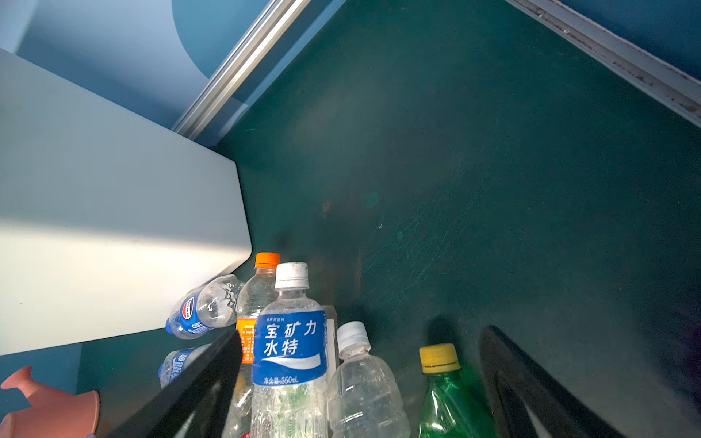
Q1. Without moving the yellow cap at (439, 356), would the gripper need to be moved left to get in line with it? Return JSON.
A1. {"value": false}

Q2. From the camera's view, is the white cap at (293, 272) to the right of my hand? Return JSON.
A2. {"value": false}

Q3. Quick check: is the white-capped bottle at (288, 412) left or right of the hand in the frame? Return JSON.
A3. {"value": "left"}

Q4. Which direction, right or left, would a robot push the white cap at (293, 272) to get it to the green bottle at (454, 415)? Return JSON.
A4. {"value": "right"}

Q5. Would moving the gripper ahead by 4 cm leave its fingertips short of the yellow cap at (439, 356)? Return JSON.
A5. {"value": true}

